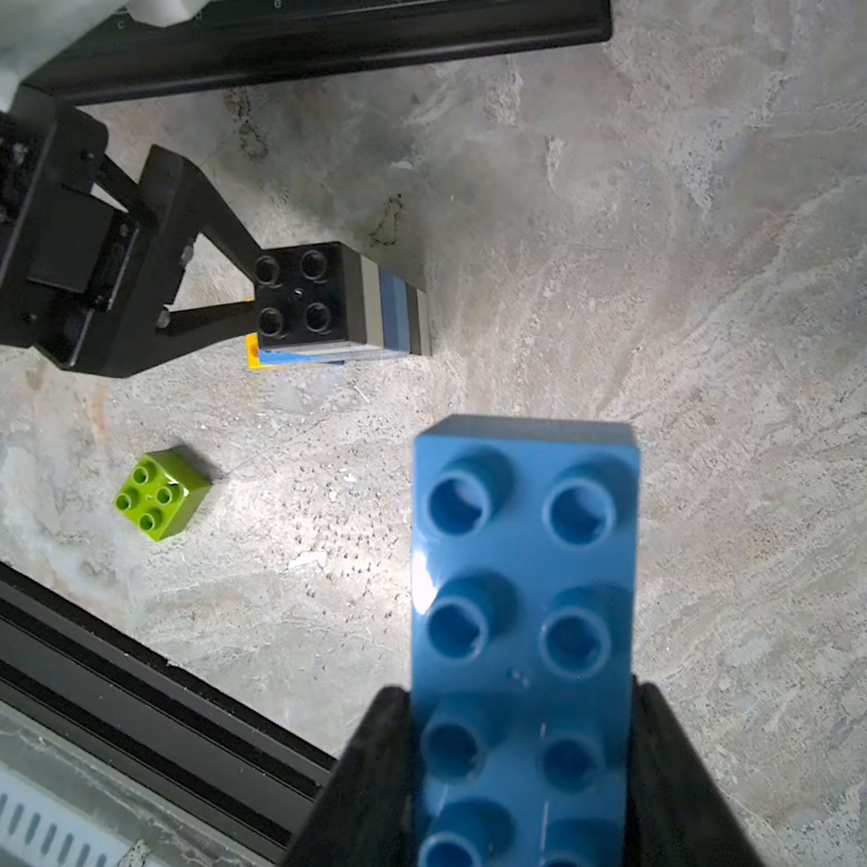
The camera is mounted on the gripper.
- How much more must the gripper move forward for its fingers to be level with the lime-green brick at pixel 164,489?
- Approx. 18.2 centimeters
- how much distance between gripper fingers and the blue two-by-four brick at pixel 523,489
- Approx. 4.3 centimeters
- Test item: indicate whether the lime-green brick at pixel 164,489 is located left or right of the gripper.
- Left
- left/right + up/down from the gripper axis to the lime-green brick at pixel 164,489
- 18.2 centimeters to the left, 9.2 centimeters down
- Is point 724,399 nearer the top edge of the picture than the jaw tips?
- Yes
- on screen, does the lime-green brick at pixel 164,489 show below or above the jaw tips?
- Above
